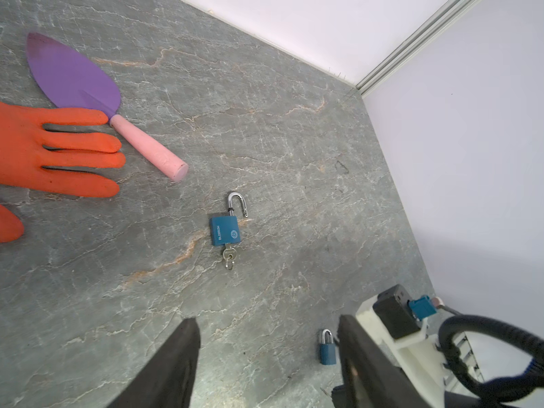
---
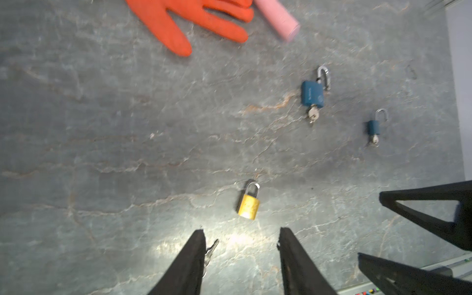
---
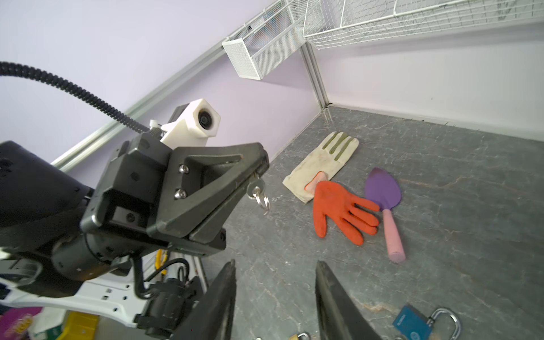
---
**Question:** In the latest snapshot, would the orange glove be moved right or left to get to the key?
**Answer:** left

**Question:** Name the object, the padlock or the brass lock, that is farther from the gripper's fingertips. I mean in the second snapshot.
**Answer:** the padlock

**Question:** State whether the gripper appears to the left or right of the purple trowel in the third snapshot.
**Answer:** left

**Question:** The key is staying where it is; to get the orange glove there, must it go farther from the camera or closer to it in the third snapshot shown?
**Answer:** closer

